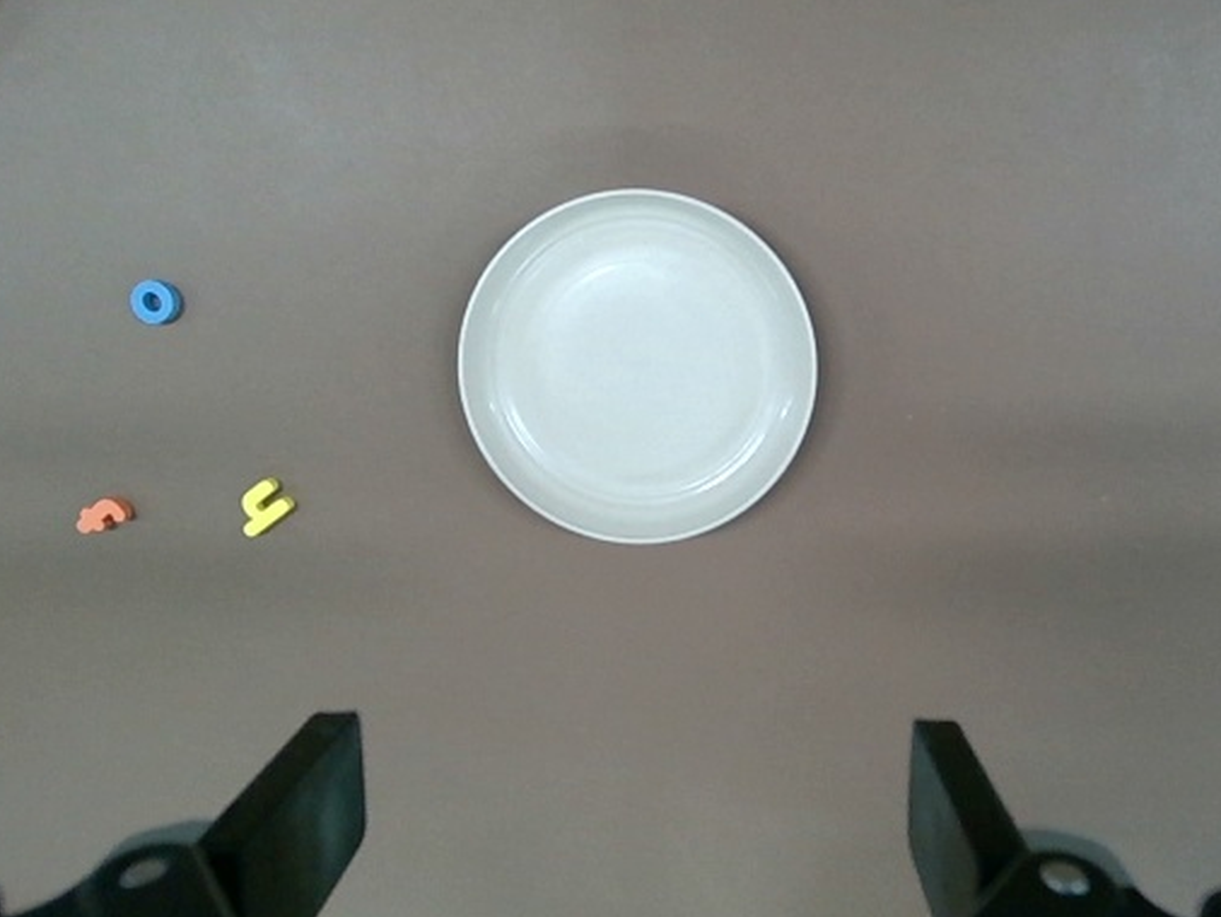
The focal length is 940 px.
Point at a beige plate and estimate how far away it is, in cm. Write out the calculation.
Position in the image: (638, 368)
Edges: (457, 366), (816, 366)
Size in pixels = 816 - 457 = 359 px
Real size ≈ 19.9 cm
Distance = focal length · real size / size in pixels = 940 · 19.9 / 359 = 52.1 cm
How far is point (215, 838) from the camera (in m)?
0.114
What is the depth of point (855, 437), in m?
0.544
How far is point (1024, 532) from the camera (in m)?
0.551
